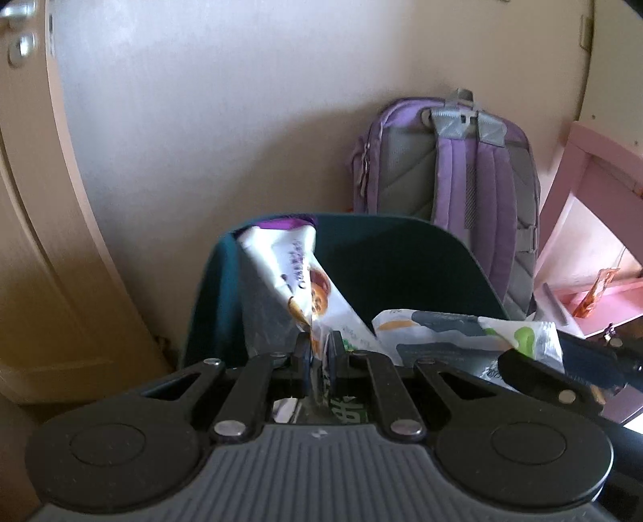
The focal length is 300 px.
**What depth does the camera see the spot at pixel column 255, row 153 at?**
From the lens, the spot at pixel column 255, row 153 is about 44.6 cm away.

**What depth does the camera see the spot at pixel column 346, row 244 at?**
From the lens, the spot at pixel column 346, row 244 is about 28.7 cm away.

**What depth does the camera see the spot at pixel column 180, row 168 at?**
From the lens, the spot at pixel column 180, row 168 is about 44.3 cm away.

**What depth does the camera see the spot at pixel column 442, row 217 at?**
From the lens, the spot at pixel column 442, row 217 is about 35.8 cm away.

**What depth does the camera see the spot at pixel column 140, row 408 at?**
From the lens, the spot at pixel column 140, row 408 is about 6.1 cm away.

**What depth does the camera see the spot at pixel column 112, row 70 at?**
From the lens, the spot at pixel column 112, row 70 is about 31.0 cm away.

